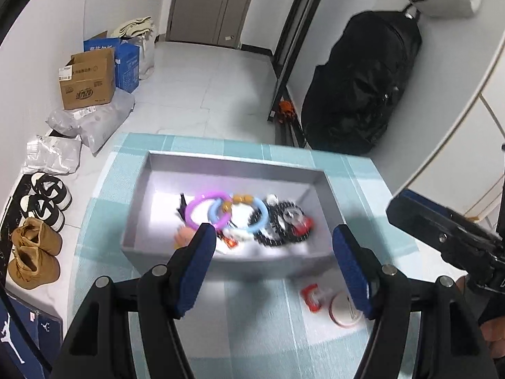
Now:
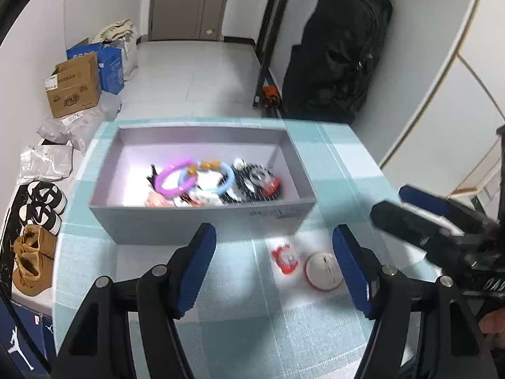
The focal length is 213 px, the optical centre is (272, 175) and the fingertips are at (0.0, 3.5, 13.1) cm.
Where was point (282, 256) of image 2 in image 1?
[310, 295]
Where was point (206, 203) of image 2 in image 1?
[241, 242]
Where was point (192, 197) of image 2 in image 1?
[226, 235]
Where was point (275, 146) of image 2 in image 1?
[309, 185]
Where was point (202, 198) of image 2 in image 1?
[236, 237]
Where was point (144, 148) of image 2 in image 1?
[173, 175]
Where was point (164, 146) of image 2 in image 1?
[195, 175]
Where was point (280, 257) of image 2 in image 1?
[308, 296]
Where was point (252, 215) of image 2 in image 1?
[285, 258]
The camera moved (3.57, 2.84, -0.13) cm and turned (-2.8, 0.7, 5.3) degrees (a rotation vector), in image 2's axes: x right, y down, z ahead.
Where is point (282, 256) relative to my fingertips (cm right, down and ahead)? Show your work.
Match in image 1: (310, 295)
Lens distortion: too large to triangulate
Estimated depth ≈ 17.8 cm
Right of the camera ≈ 0.8 cm
Down from the camera ≈ 7.1 cm
From the fingertips = (right, down, depth) - fingertips = (0.8, 7.1, 17.8) - (0.0, 3.5, 13.1) = (0.8, 3.6, 4.7) cm
Between the fingers? no
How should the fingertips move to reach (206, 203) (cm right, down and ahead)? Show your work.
Match in image 1: (241, 242)
Lens distortion: small
With the camera's turn undone = (241, 242) rotated by (2.8, -0.7, -5.3) degrees = (245, 233)
Parallax in x = 245 - 206 = 39 px
Pixels from centre = 245 - 272 = -27 px
Depth = (focal length × move right - pixels from centre × move ahead) / parallax = (213 × 3.57 - (-27) × (-0.13)) / 39 = (760.41 - 3.51) / 39 = 756.9 / 39 = 19.4 cm
Right of the camera ≈ -6.3 cm
Down from the camera ≈ 2.7 cm
From the fingertips = (right, down, depth) - fingertips = (-6.3, 2.7, 19.4) - (0.0, 3.5, 13.1) = (-6.3, -0.8, 6.3) cm
Between the fingers? no
